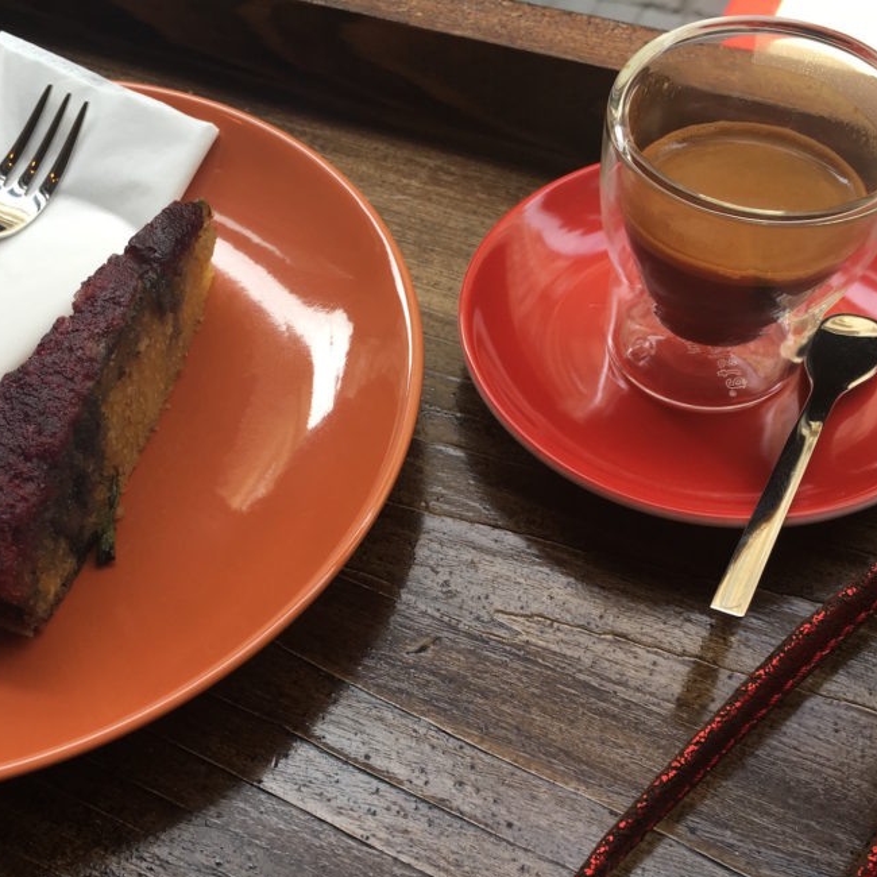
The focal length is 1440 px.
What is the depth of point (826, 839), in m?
0.279
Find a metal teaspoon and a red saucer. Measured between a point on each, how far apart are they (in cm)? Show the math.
Metal teaspoon: pixel (830, 381), depth ≈ 33.2 cm
Red saucer: pixel (707, 452), depth ≈ 32.6 cm
Gap across the image ≈ 3.4 cm
Depth gap = 33.2 - 32.6 = 0.6 cm
Straight-line distance = sqrt(gap across the image^2 + depth gap^2) = sqrt(3.4^2 + 0.6^2) = 3.5 cm
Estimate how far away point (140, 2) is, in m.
0.428
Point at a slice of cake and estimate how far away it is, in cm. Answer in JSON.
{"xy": [53, 435], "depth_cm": 30.5}
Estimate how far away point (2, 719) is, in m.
0.284
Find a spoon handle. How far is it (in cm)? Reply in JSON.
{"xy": [772, 509], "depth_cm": 30.9}
